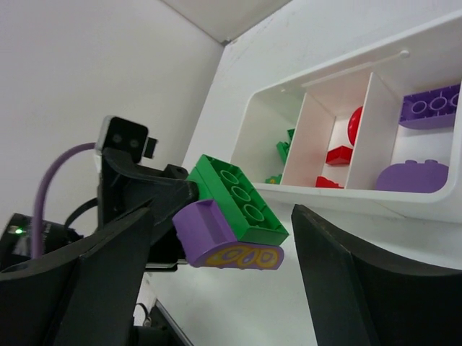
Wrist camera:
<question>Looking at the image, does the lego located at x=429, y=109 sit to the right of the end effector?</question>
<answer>yes</answer>
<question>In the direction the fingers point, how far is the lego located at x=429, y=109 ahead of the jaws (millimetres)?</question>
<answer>131 mm</answer>
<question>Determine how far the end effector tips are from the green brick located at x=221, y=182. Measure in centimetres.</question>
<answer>1.8 cm</answer>
